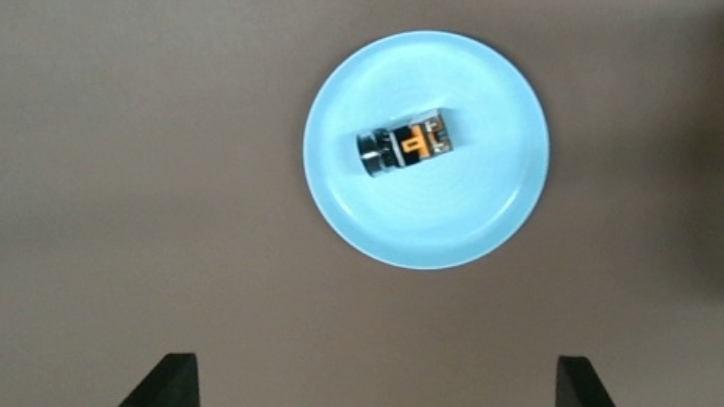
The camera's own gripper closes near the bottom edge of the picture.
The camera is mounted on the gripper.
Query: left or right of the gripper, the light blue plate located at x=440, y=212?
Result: right
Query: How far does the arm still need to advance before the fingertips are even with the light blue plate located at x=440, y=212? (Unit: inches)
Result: Approx. 12.6 in.
